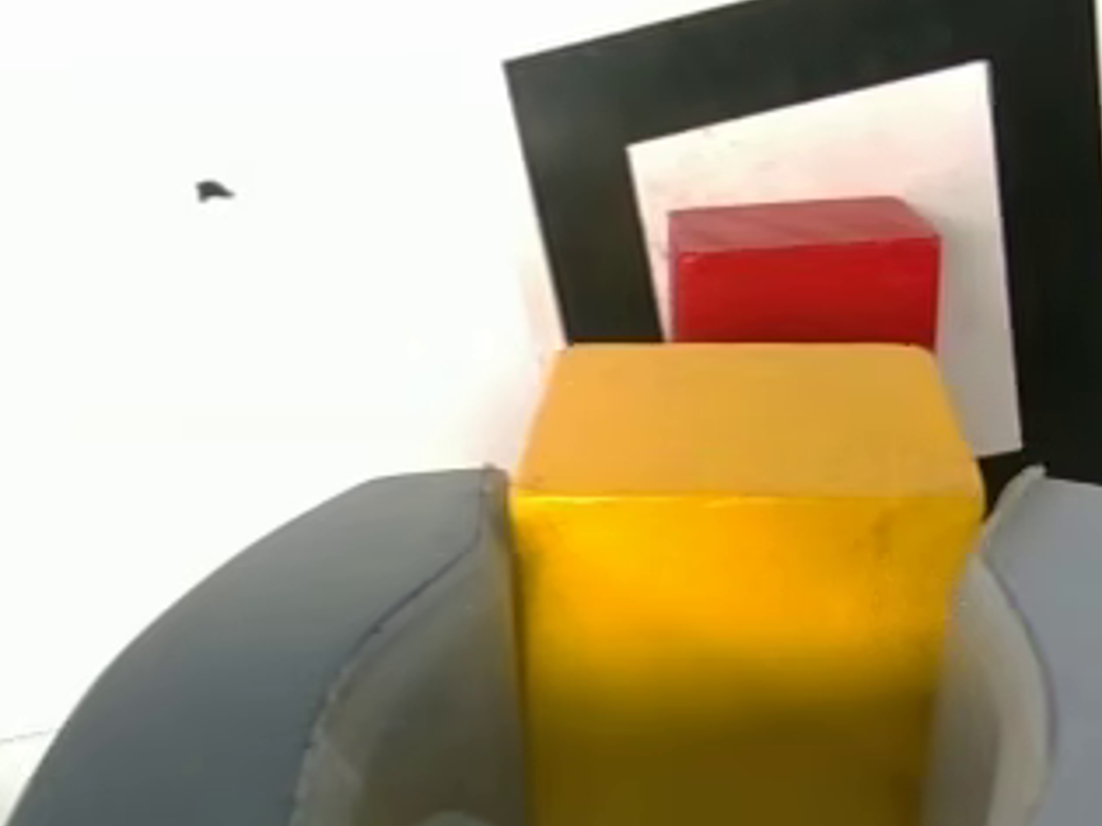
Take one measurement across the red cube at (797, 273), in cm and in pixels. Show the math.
Real span ≈ 4.0 cm
Edge pixels: (669, 273), (939, 273)
Span in the image = 939 − 669 = 270 px
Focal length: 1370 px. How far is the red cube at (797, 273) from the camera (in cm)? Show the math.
Depth = focal length × real span ÷ span in the image = 1370 × 4.0 ÷ 270 = 20.3 cm
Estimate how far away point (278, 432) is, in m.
0.265
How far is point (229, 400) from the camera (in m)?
0.263
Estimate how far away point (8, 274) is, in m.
0.255
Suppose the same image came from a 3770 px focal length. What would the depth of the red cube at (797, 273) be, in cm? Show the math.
Depth = focal length × real span ÷ span in the image = 3770 × 4.0 ÷ 270 = 55.9 cm
